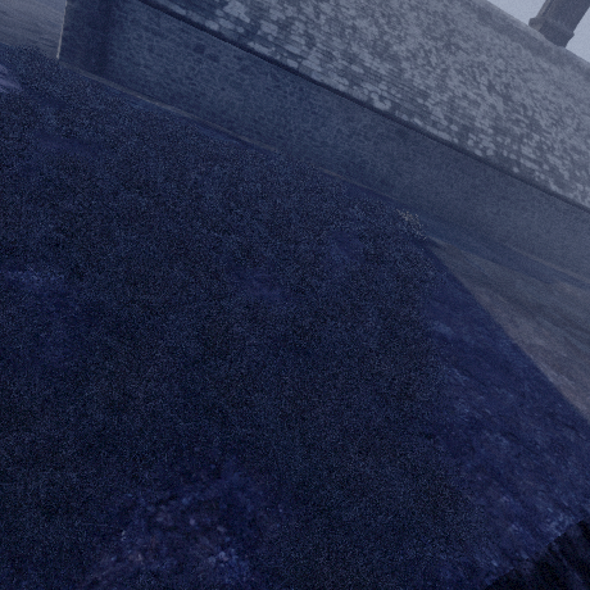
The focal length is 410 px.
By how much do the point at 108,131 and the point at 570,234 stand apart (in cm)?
2055

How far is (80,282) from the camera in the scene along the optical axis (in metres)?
4.33

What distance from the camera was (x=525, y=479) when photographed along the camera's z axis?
5.05 meters

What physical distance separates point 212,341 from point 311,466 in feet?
5.21

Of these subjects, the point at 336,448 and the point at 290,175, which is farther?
the point at 290,175

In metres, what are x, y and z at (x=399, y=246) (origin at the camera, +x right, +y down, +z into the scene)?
(2.50, -1.16, 9.97)

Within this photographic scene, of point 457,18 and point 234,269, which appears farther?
point 457,18

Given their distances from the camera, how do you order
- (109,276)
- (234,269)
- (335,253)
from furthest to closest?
1. (335,253)
2. (234,269)
3. (109,276)

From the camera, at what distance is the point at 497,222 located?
1926 cm

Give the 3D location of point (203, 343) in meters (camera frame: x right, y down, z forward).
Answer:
(-0.98, 0.51, 4.31)

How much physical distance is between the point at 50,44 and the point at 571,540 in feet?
67.0

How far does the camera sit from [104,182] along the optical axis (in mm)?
6368

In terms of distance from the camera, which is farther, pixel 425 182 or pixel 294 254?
pixel 425 182

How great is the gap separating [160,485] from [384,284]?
5188mm

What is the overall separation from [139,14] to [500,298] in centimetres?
1473

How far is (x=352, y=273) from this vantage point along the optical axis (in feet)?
26.0

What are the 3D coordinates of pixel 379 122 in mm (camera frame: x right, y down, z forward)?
(3313, -6873, 16370)

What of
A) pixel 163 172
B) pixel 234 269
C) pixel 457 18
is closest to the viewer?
pixel 234 269

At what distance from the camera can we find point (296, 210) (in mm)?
9108

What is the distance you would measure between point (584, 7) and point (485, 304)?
20.4 metres

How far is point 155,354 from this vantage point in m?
3.46

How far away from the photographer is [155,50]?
46.8 feet

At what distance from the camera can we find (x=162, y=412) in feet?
10.8
